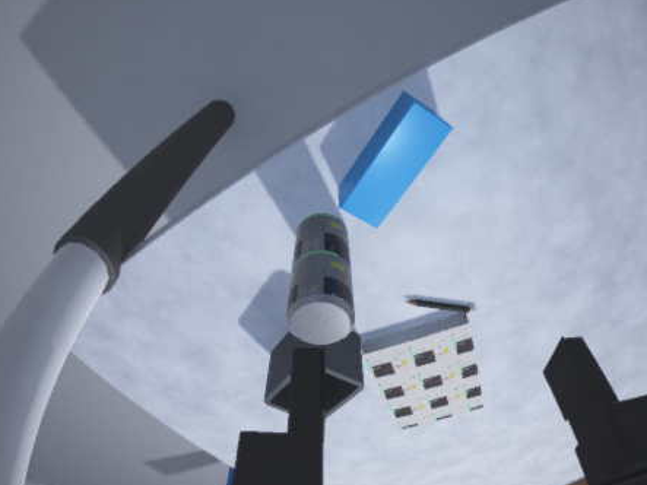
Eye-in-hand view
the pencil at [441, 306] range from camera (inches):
17.6
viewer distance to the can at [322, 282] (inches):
11.5
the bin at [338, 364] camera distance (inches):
16.4
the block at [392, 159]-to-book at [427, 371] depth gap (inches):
7.1
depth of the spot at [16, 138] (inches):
39.8
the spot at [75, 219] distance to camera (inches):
46.7
